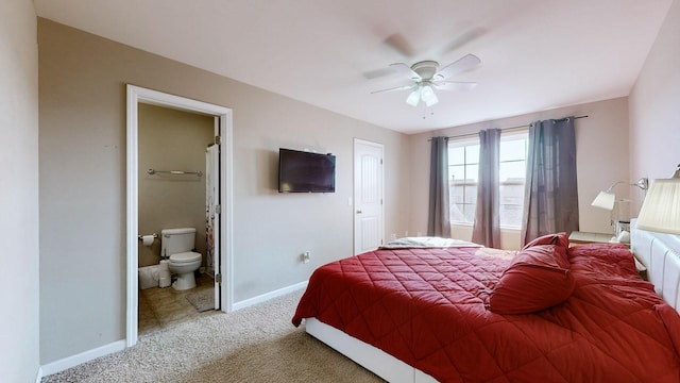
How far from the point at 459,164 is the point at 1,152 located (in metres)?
5.04

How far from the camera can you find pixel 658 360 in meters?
1.01

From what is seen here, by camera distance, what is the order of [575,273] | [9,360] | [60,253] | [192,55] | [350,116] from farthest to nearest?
[350,116] > [192,55] > [60,253] > [575,273] > [9,360]

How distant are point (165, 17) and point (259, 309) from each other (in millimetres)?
2624

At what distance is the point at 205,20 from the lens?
1868 millimetres

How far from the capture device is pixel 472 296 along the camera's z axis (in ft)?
5.37

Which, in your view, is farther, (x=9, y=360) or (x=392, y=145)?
(x=392, y=145)

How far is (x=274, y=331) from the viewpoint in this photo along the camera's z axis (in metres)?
2.39

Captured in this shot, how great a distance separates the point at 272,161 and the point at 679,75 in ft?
10.5

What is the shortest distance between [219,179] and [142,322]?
149cm

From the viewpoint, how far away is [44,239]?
6.05 feet

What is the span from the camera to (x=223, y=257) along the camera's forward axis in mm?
2770

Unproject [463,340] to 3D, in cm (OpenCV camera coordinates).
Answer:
(63, 76, 138)

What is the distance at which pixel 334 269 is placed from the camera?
2.20 meters

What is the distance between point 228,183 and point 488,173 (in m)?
3.74

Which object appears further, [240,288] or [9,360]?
[240,288]

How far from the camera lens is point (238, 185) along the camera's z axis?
9.40ft

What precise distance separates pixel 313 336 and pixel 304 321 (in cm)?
23

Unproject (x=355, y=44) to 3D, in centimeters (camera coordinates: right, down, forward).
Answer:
(12, -115, 212)

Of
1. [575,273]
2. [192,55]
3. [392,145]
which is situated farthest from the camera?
[392,145]

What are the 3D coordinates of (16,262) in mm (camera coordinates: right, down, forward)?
(-1563, 341, 1312)

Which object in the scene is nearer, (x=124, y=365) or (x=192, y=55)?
(x=124, y=365)

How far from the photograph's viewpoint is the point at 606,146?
11.1 ft
